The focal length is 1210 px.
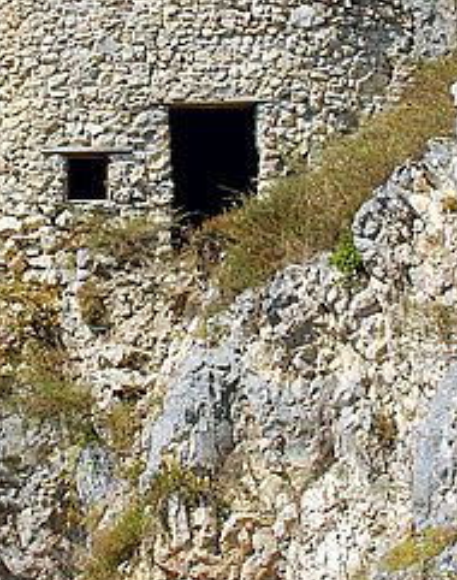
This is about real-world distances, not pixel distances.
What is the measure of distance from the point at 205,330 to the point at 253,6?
3.73 metres

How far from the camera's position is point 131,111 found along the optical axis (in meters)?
13.1

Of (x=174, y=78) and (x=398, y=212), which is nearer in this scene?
(x=398, y=212)

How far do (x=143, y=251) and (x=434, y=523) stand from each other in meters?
5.70

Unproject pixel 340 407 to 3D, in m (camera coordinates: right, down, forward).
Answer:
(0.97, 1.01, 10.63)

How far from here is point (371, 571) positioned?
935 centimetres

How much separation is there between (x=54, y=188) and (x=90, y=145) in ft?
2.05

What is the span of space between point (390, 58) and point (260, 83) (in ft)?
5.72

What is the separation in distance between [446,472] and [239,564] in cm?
310

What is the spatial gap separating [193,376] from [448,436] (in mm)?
3710

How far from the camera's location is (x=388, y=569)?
26.4 feet

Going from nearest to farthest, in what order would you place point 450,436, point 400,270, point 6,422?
1. point 450,436
2. point 400,270
3. point 6,422

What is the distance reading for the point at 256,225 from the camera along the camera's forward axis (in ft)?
40.5

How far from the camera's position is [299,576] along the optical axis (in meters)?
10.4

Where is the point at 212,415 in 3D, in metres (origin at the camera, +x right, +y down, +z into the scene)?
(-0.14, 1.13, 11.30)

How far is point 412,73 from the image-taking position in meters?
13.9

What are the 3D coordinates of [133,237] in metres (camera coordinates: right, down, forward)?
(-1.02, -0.58, 13.07)

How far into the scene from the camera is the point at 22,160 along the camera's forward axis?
43.6ft

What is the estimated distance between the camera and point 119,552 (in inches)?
452

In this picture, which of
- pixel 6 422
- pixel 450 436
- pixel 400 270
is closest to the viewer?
pixel 450 436

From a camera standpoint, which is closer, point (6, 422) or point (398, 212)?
point (398, 212)

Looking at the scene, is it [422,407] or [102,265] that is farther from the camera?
[102,265]

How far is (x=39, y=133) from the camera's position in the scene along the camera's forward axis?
43.3ft
